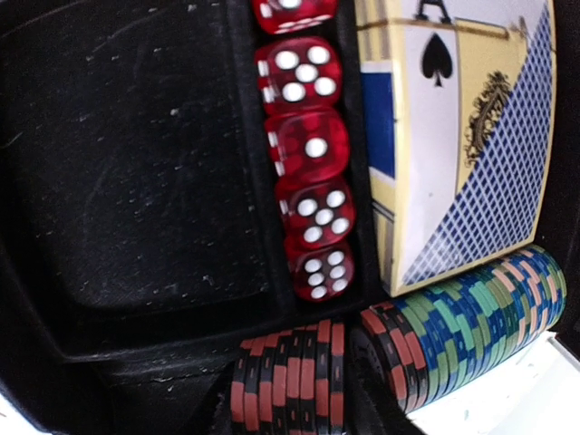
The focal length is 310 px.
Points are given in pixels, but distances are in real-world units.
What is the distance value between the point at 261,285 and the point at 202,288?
0.058 feet

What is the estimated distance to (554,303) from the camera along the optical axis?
8.1 centimetres

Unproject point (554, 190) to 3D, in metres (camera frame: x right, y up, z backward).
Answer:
(0.094, 0.009, -0.083)

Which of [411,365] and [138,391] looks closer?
[411,365]

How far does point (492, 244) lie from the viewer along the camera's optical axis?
8.4 cm

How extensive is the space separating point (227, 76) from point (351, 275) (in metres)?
0.059

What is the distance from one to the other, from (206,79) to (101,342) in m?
0.079

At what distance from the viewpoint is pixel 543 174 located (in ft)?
0.257

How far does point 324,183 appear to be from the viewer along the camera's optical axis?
0.229 ft

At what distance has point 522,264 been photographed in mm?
89

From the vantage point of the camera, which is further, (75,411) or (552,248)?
(552,248)

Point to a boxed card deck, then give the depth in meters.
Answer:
(462, 135), 0.065 meters

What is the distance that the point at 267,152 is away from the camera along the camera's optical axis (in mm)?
69

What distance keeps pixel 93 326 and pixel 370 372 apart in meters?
0.084

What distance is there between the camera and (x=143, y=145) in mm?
70

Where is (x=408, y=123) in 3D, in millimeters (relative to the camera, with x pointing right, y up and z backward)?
(25, 20, -62)

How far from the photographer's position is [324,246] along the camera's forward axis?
2.95 inches
